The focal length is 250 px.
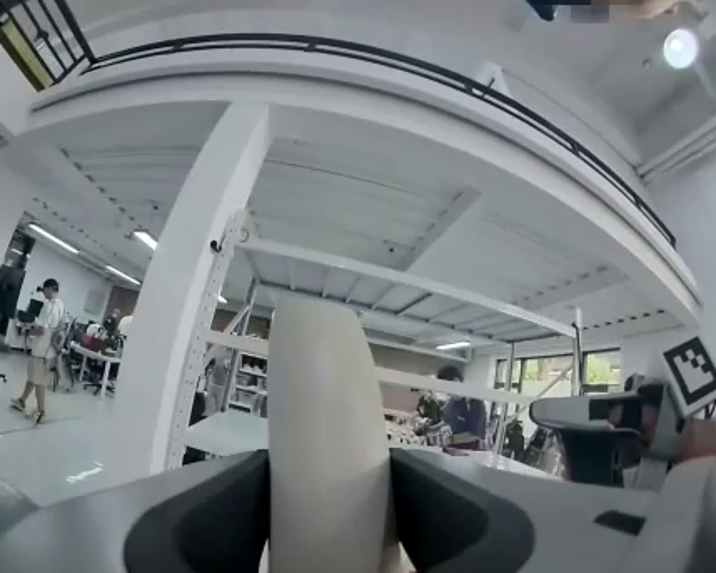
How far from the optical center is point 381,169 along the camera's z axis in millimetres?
1922

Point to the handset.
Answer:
(331,460)

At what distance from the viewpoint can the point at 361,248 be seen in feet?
9.938

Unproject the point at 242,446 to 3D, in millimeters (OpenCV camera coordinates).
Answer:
(-448, 623, 795)

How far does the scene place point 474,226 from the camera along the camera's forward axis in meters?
2.293

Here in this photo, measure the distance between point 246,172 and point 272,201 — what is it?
134.3cm

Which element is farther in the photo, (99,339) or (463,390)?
(99,339)

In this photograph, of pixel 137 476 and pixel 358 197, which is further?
pixel 358 197

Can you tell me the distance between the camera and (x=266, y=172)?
205.5 cm

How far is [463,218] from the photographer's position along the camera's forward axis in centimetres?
196.0

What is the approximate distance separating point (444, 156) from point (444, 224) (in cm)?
87.8

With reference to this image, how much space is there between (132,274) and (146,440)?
5.195m

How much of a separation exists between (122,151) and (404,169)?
2.550 m

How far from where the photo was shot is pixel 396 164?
1856mm

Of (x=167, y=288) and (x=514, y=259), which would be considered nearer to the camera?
(x=167, y=288)

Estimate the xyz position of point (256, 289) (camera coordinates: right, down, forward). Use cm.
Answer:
(-64.5, 0.9, 152.8)

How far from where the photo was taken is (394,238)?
274.6cm

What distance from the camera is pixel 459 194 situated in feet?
6.554
